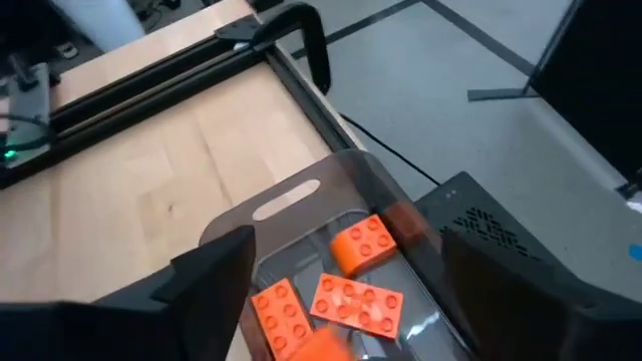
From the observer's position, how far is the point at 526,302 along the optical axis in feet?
0.232

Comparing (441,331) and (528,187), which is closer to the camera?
(441,331)

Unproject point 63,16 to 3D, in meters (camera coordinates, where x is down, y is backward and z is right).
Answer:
(-1.010, -1.949, -1.585)

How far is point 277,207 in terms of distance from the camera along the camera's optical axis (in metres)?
0.251

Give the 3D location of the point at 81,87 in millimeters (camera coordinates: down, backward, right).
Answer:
(-137, -463, -350)

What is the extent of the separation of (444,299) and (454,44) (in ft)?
5.316

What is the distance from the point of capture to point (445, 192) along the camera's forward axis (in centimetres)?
58.0

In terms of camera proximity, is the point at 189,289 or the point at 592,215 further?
the point at 592,215

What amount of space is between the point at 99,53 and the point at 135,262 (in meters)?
2.221

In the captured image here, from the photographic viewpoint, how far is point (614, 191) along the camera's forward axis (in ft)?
3.546

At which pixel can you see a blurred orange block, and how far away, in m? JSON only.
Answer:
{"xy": [326, 345], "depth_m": 0.227}

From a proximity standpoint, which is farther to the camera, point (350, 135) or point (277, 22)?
point (277, 22)

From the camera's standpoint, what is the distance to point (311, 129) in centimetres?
35.9

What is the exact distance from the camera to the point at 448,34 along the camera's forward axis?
1.604 metres

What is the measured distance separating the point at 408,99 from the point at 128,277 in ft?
4.389

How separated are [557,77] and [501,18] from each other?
590 mm

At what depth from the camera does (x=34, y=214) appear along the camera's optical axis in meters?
0.362

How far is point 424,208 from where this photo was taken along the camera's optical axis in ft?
1.874
